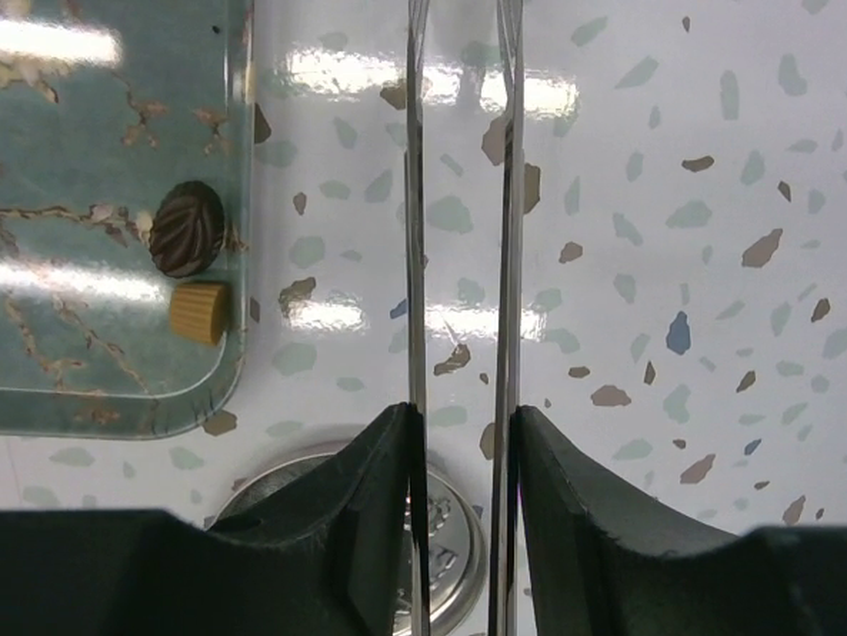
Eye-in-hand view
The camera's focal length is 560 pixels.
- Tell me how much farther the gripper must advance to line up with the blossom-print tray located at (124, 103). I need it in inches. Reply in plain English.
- For the fingertips to be even with the blossom-print tray located at (124, 103), the arm must advance 4.3 in.
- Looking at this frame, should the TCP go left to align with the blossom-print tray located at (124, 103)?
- Yes
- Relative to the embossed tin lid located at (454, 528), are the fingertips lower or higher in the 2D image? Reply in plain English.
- In the 2D image, the fingertips appear higher than the embossed tin lid located at (454, 528).
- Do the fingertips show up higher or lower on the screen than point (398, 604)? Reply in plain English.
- In the 2D image, the fingertips appear higher than point (398, 604).
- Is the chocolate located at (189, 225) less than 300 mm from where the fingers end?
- Yes
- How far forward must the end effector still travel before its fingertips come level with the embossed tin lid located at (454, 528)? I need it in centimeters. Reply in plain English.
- Moving straight along its axis, the tool tip reaches the level of the embossed tin lid located at (454, 528) after 3.3 cm.
